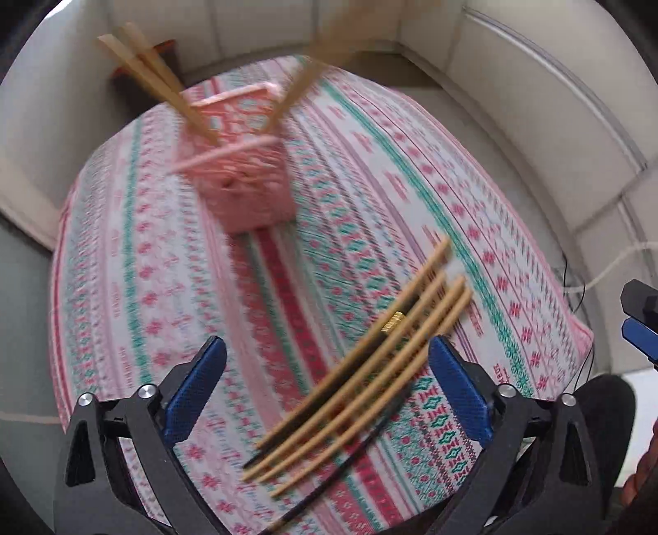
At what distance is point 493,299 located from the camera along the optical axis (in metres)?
0.197

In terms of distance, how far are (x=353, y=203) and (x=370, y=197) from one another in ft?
0.060

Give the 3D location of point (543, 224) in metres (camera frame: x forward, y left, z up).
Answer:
(0.539, -0.632, 0.132)

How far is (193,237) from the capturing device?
21.7cm

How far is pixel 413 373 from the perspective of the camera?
174mm

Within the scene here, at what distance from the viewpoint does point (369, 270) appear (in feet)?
0.673

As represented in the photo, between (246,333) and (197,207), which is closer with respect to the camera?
(246,333)

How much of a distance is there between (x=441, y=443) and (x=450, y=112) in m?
0.953

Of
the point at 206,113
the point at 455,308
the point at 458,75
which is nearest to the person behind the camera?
the point at 206,113

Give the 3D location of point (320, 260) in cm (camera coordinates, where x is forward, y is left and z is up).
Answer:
(20.9, 0.7, 0.7)

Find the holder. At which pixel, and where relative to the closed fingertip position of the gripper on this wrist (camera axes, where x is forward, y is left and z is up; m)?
(243, 165), offset (0.008, 0.052, 0.098)

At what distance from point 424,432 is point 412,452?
1.9cm

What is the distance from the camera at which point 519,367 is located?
172mm

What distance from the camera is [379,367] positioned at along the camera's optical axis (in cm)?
17.6

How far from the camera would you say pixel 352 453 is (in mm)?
152

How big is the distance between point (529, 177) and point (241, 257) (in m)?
0.813

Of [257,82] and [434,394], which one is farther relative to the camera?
[257,82]

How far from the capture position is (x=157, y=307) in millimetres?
190
